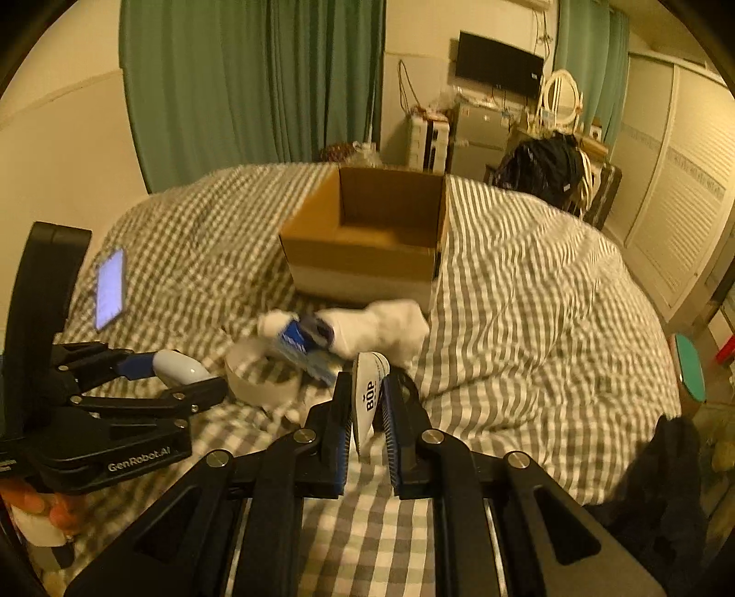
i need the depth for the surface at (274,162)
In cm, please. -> 217.9
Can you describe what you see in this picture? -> Two black grippers are in view over a bed in a room, one of them holding a white item with black lettering, with an open cardboard box, a white cloth and other small items on the bed.
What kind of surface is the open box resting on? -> It is resting on a bed with a checkered cover.
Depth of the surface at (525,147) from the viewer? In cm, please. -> 110.4
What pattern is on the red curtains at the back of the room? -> The curtains at the back are green, not red, and look plain.
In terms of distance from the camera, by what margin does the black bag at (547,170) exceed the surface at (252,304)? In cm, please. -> 69.0
